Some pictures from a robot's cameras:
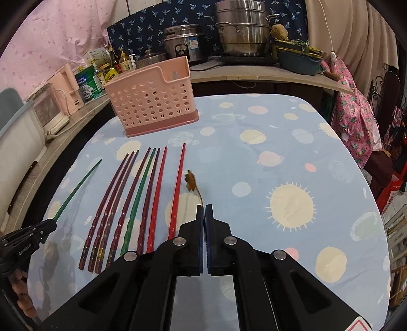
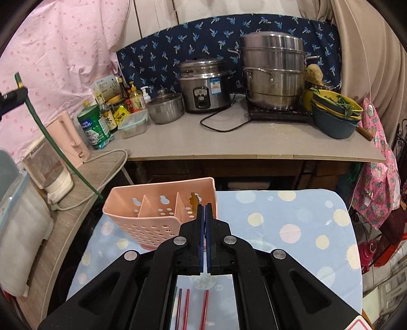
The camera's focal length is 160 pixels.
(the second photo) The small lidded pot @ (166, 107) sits 0.657 m from the camera.
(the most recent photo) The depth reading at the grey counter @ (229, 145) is 0.496 m.
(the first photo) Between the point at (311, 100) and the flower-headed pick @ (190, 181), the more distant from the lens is the point at (311, 100).
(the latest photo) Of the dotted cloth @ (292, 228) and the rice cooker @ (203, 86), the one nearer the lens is the dotted cloth.
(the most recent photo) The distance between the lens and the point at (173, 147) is 0.534 m.
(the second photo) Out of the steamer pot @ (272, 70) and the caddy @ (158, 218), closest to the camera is the caddy.
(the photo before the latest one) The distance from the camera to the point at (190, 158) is 0.259 m.
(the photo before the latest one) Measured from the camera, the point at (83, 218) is 0.206 m away.
